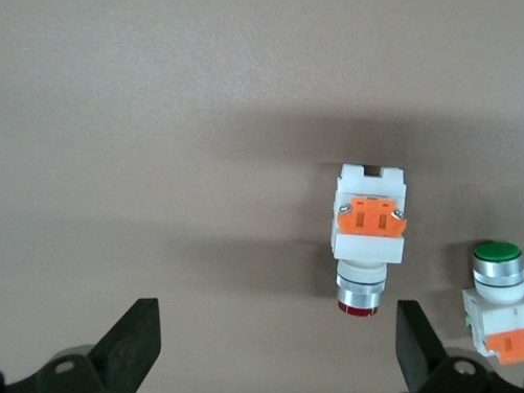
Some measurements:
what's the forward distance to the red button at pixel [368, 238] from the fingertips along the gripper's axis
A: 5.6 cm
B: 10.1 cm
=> A
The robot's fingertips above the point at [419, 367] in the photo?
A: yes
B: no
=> A
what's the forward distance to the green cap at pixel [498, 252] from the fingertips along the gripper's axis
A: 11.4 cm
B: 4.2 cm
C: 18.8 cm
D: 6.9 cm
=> D
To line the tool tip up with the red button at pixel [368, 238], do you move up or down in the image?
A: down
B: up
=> B
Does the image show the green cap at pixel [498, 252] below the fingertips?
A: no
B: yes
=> A
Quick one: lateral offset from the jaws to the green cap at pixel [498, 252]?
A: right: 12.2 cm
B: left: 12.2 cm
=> A
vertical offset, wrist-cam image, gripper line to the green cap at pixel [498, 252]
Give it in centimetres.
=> Up: 0.9 cm
